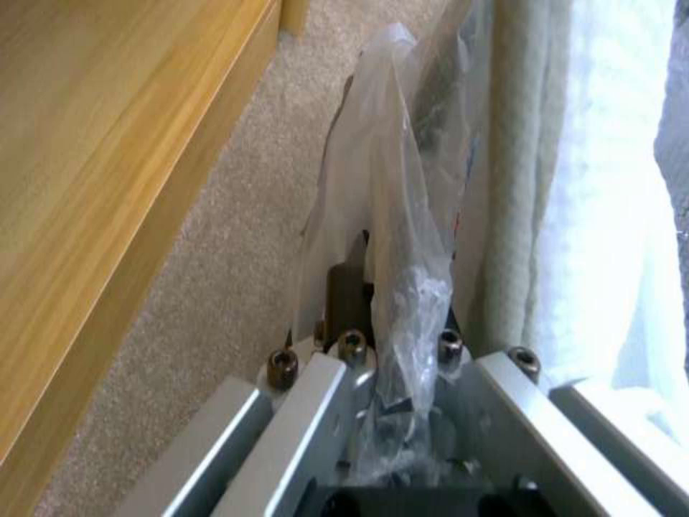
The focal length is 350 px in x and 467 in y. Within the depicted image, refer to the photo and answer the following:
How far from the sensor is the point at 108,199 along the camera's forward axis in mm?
298

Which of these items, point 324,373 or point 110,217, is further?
point 110,217

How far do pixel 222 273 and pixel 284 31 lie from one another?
1.075ft

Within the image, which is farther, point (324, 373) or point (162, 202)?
point (162, 202)

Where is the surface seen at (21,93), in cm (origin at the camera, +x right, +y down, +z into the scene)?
(-28.2, -11.0, 30.4)

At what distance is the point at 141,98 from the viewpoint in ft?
1.102

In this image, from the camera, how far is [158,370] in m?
0.350

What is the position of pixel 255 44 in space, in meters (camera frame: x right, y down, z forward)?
(-0.112, -0.205, 0.440)

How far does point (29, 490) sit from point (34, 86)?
25.6 centimetres

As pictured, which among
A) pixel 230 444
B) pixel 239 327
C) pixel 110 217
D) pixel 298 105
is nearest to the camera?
pixel 230 444

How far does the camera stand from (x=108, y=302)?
292mm

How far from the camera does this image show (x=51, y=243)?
0.900 ft

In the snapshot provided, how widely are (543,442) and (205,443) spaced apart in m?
0.067

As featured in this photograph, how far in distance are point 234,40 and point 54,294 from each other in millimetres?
267

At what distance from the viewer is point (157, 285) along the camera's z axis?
0.376 meters

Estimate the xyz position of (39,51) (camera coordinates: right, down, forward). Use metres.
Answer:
(-0.281, -0.146, 0.320)

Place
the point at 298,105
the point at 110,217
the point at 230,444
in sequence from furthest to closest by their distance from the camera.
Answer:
the point at 298,105 > the point at 110,217 > the point at 230,444

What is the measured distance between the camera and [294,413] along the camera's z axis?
7.7 centimetres

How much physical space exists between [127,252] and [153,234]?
0.043 metres

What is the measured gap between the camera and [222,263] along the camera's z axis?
40.5 centimetres

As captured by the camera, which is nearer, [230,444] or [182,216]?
[230,444]

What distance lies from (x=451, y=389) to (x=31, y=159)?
1.181 feet

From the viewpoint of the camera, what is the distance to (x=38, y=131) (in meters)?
0.298
